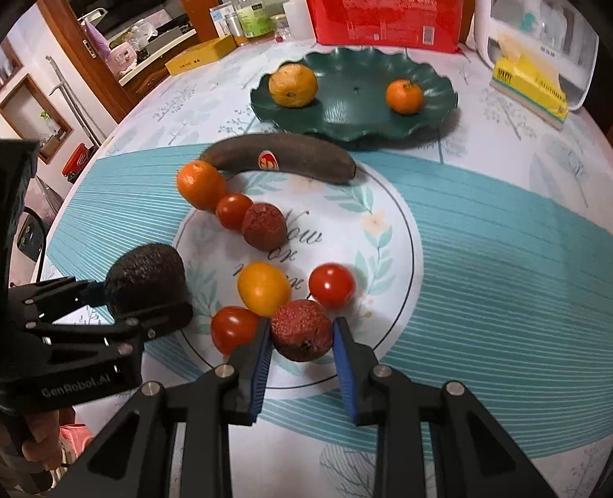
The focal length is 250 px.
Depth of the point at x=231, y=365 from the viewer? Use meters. approx. 0.077 m
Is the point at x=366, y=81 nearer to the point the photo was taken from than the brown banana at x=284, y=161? no
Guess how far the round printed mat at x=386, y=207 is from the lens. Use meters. approx. 0.179 m
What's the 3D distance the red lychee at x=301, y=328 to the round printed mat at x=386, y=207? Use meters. approx. 0.118 m
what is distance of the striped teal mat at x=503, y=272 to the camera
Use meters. approx. 0.138 m
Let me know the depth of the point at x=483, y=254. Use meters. approx. 0.148 m
